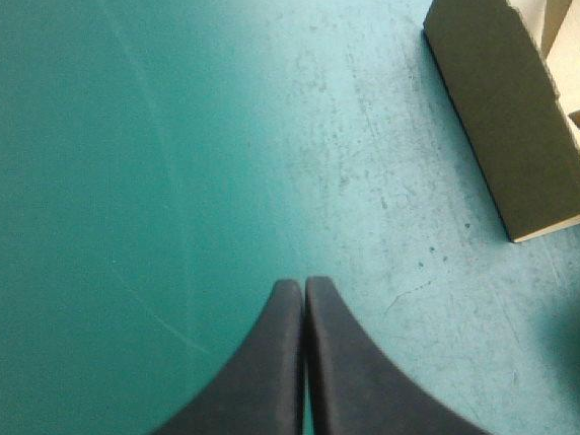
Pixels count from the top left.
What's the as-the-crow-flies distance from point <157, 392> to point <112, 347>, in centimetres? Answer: approx. 4.5 cm
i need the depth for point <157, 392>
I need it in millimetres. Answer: approx. 349 mm
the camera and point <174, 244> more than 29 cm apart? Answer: yep
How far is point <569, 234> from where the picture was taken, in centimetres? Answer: approx. 34.1 cm
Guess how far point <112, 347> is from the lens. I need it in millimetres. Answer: approx. 357 mm
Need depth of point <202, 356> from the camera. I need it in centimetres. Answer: approx. 35.0 cm
